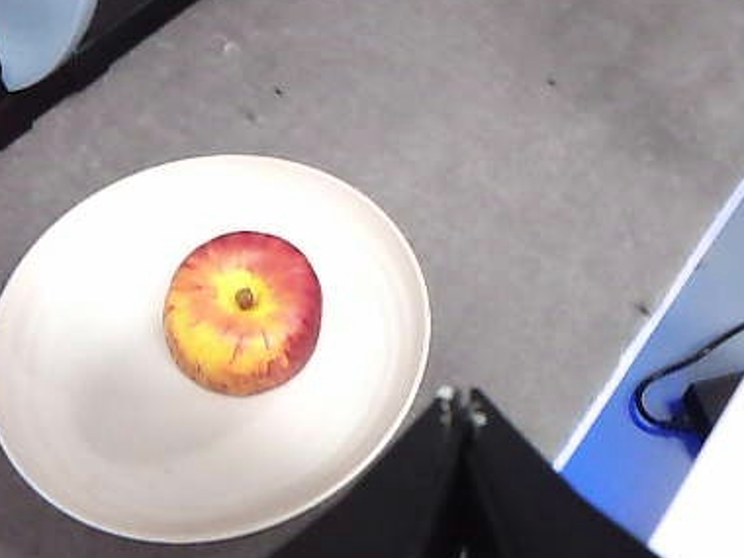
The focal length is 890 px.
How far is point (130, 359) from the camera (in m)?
0.432
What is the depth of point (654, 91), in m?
0.544
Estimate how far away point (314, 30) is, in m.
0.556
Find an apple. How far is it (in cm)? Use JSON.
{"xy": [243, 302], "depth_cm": 39.8}
